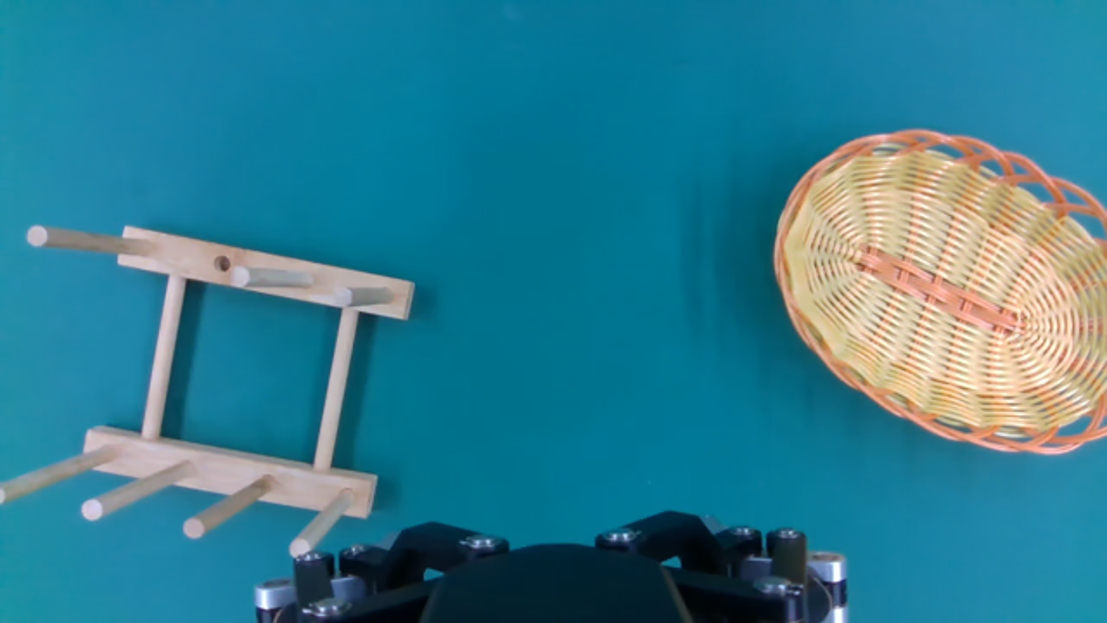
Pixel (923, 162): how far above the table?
It's 2.6 centimetres up.

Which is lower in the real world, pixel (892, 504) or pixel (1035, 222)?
Pixel (892, 504) is lower.

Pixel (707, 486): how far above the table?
Its height is 0.0 centimetres.

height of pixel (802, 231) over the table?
Its height is 2.3 centimetres.

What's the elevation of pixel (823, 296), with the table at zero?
Its height is 1.5 centimetres.

